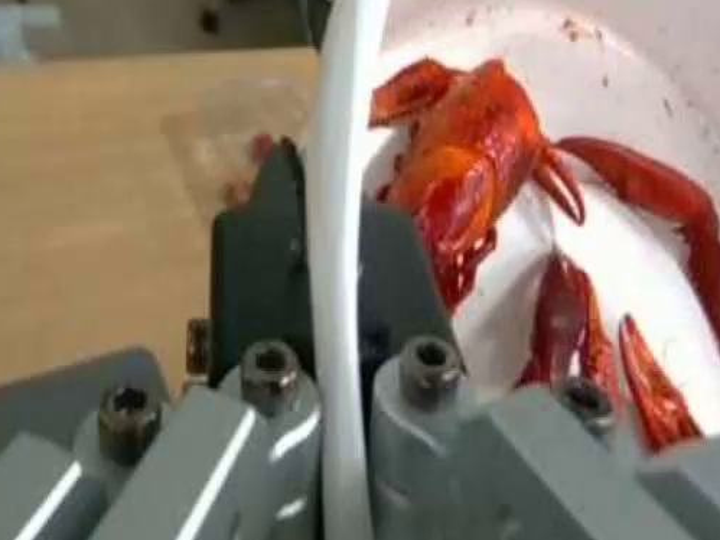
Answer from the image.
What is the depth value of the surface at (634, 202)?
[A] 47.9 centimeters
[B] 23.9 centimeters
B
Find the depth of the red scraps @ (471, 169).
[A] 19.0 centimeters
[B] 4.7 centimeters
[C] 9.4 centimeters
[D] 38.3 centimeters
A
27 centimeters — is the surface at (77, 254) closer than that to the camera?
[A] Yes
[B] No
B
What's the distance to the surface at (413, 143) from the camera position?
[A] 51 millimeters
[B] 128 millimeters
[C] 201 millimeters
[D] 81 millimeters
C
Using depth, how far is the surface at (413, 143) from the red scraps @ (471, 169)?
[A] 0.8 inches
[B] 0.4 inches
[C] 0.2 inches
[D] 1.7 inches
A
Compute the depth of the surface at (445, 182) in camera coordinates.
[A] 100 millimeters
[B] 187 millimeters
B
